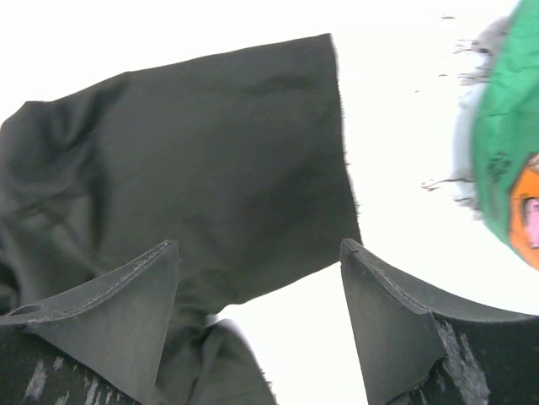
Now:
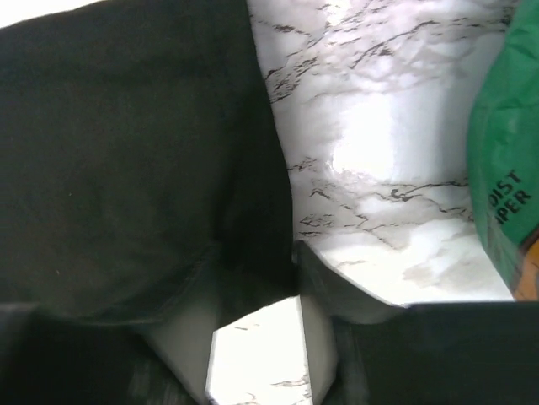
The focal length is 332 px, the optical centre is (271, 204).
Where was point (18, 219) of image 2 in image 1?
[157, 188]
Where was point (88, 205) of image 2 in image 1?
[210, 180]
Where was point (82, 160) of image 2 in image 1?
[215, 147]
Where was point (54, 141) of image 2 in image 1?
[199, 133]
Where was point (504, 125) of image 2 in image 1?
[492, 125]
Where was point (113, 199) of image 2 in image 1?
[229, 176]
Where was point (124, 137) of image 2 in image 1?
[246, 133]
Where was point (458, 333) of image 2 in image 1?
on the gripper
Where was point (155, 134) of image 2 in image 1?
[268, 132]
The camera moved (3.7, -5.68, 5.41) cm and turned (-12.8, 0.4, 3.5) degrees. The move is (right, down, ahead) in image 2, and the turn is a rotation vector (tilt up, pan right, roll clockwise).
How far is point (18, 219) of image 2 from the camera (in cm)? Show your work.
Match in image 1: (157, 188)
Lens distortion: small
With the camera's turn undone = (157, 188) rotated by (12.8, -0.4, -3.5) degrees = (147, 119)
Shift in x = 147 - 18 = 129 px
Pixels from centre = 147 - 271 = -124 px
Depth = (focal length * move right - pixels from centre * move ahead) / shift = (332 * 3.7 - (-124) * 5.41) / 129 = (1228.4 - (-670.84)) / 129 = 1899.24 / 129 = 14.7 cm
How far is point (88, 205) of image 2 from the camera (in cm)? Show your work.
Match in image 1: (210, 180)
Lens distortion: small
With the camera's turn undone = (210, 180) rotated by (12.8, -0.4, -3.5) degrees = (201, 107)
Shift in x = 201 - 88 = 113 px
Pixels from centre = 201 - 271 = -70 px
Depth = (focal length * move right - pixels from centre * move ahead) / shift = (332 * 3.7 - (-70) * 5.41) / 113 = (1228.4 - (-378.7)) / 113 = 1607.1 / 113 = 14.2 cm
